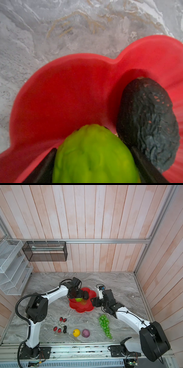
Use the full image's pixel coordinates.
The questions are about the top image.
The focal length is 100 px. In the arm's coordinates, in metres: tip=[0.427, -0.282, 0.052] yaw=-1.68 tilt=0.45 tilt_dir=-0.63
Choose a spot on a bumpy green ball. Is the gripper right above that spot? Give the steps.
Bumpy green ball: at (93, 155)
Spot straight below the gripper: (86, 134)
Gap right in the image: about -0.006 m, ignoring height (the point only appears right of the landing spot because of the viewpoint)
Gap up in the image: about 0.013 m, ignoring height (the point only appears below the landing spot because of the viewpoint)
Image right, in the arm's axes = (cos(yaw), sin(yaw)) = (cos(-1.68), sin(-1.68)) = (-0.109, -0.994)
Image up, in the arm's axes = (-sin(yaw), cos(yaw)) = (0.994, -0.109)
Move = gap right * image right + gap up * image up = -0.006 * (-0.109, -0.994) + 0.013 * (0.994, -0.109) = (0.014, 0.005) m
Goal = tip + move = (0.427, -0.282) + (0.014, 0.005) = (0.441, -0.277) m
Distance to move = sqrt(0.014^2 + 0.005^2) = 0.015 m
Lined up (within 0.02 m)? 0.015 < 0.02, so yes
